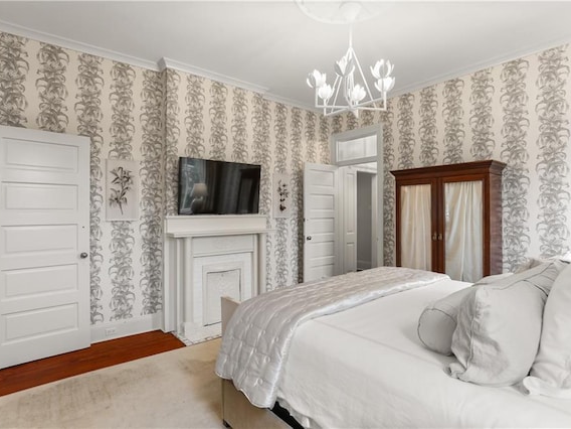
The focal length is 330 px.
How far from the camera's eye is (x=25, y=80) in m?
2.85

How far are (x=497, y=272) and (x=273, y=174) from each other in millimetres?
2828

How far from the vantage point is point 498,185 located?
134 inches

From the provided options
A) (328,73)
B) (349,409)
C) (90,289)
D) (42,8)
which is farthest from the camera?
(328,73)

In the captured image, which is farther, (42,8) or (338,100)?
(338,100)

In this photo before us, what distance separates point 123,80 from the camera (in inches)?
132

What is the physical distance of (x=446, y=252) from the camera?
3486 mm

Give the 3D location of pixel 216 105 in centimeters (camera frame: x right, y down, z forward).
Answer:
(-83, -131, 392)

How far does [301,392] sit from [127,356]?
2.15 meters

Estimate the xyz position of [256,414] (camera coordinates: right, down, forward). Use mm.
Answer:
(-144, 995, 1628)

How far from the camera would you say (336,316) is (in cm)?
168

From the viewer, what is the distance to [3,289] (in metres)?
2.66

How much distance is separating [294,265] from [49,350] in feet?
9.91

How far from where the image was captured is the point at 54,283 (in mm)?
2905

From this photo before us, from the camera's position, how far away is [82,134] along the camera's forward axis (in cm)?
314

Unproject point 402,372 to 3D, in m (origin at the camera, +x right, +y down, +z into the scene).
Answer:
(0.41, 0.55, 1.15)

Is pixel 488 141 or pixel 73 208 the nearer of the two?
pixel 73 208

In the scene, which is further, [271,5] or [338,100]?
[338,100]

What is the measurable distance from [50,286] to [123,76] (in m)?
2.19

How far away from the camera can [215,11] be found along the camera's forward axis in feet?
8.60

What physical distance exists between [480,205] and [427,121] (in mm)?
1346

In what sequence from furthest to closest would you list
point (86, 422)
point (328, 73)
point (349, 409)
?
1. point (328, 73)
2. point (86, 422)
3. point (349, 409)

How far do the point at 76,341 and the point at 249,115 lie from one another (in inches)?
125
